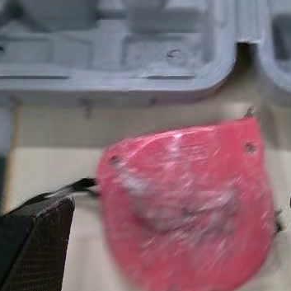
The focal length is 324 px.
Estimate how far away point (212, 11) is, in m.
0.117
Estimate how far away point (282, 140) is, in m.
0.125
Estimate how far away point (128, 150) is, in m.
0.110
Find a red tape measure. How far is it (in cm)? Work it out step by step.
Location: (183, 214)
Edges: (104, 231), (273, 198)
Size in pixels = √((273 - 104)² + (231 - 198)²) = 172 px
Real size ≈ 5.8 cm
Depth = focal length · real size / size in pixels = 324 · 5.8 / 172 = 10.9 cm
